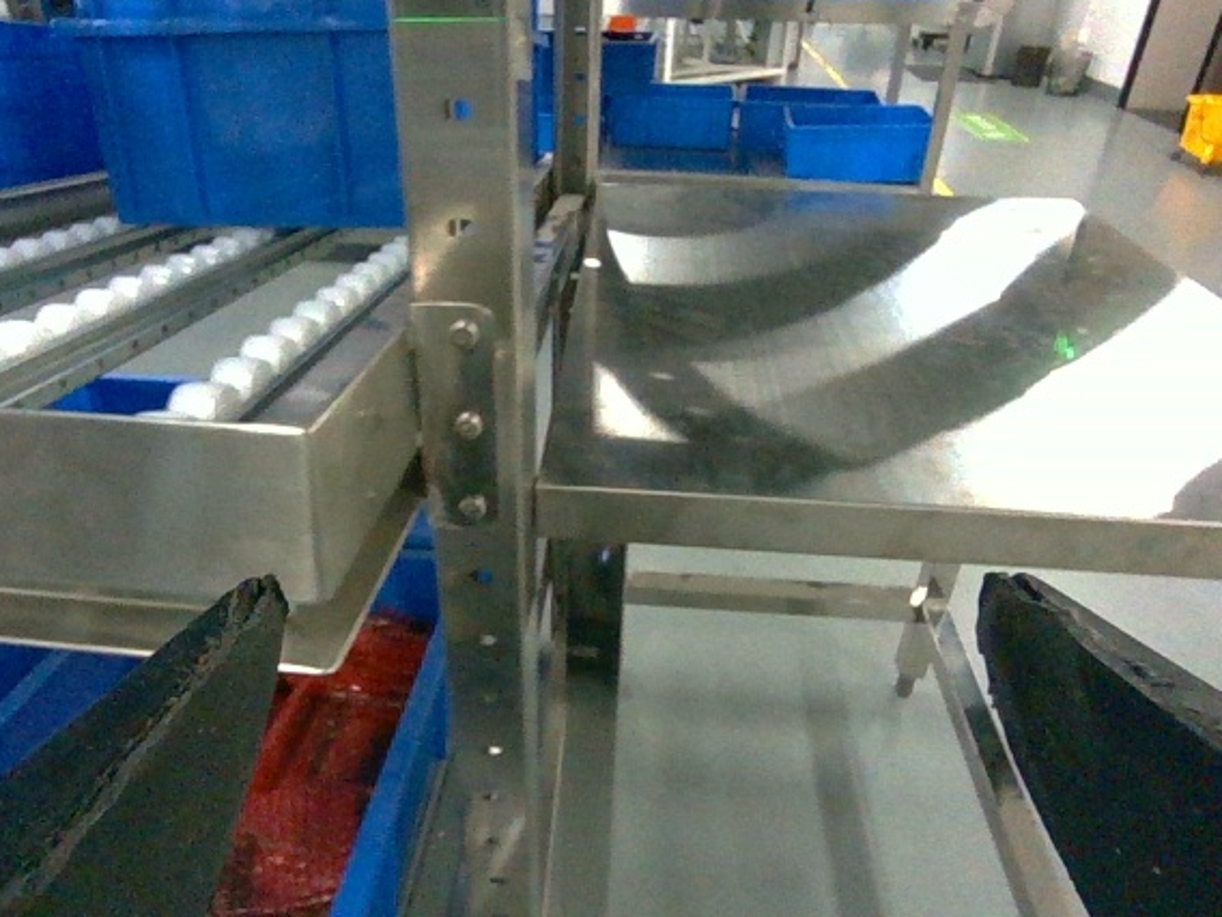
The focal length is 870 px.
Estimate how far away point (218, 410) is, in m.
0.383
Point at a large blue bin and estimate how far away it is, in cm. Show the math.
Location: (229, 125)
Opposite edges: (237, 29), (237, 222)
Size in the image = 222 - 29 = 193 px
Actual size ~ 15.8 cm
Distance from the camera = focal length * actual size / size in the image = 870 * 15.8 / 193 = 71.2 cm
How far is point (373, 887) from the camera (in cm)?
57.9
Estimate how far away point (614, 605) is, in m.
1.310
